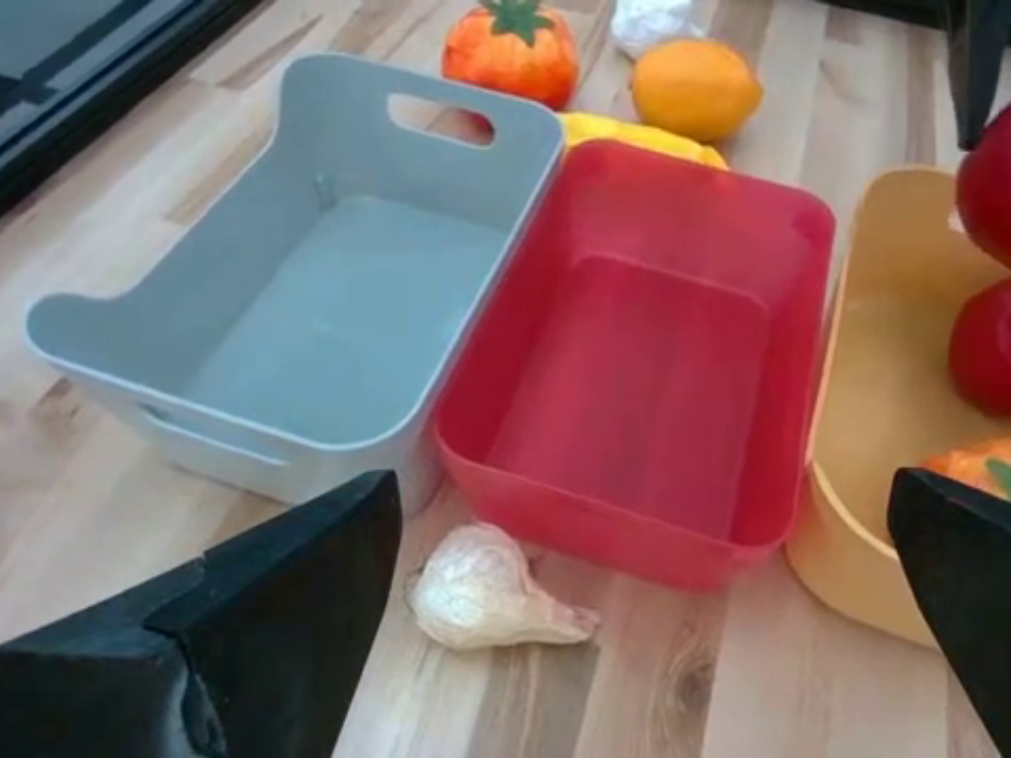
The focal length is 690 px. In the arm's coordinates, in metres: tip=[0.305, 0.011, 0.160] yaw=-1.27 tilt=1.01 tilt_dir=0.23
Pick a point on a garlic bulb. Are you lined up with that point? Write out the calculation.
Garlic bulb: pixel (481, 607)
Where the gripper would land if lowered straight down: (561, 724)
Error right in the image ~ -0.031 m
Error up in the image ~ 0.028 m
Image right, in the arm's axes = (cos(yaw), sin(yaw)) = (cos(-1.27), sin(-1.27)) = (0.296, -0.955)
Image up, in the arm's axes = (-sin(yaw), cos(yaw)) = (0.955, 0.296)
Move = error right * image right + error up * image up = -0.031 * (0.296, -0.955) + 0.028 * (0.955, 0.296) = (0.018, 0.038) m
New position = tip + move = (0.305, 0.011) + (0.018, 0.038) = (0.323, 0.049) m
Distance to move = sqrt(0.018**2 + 0.038**2) = 0.042 m
Lined up (within 0.02 m)? 0.042 >= 0.02, so no
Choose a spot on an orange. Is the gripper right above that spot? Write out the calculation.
Orange: pixel (696, 85)
Where the gripper would land if lowered straight down: (561, 724)
Error right in the image ~ 0.067 m
Error up in the image ~ 0.330 m
Image right, in the arm's axes = (cos(yaw), sin(yaw)) = (cos(-1.27), sin(-1.27)) = (0.296, -0.955)
Image up, in the arm's axes = (-sin(yaw), cos(yaw)) = (0.955, 0.296)
Move = error right * image right + error up * image up = 0.067 * (0.296, -0.955) + 0.330 * (0.955, 0.296) = (0.335, 0.034) m
New position = tip + move = (0.305, 0.011) + (0.335, 0.034) = (0.640, 0.045) m
Distance to move = sqrt(0.335**2 + 0.034**2) = 0.337 m
Lined up (within 0.02 m)? 0.337 >= 0.02, so no
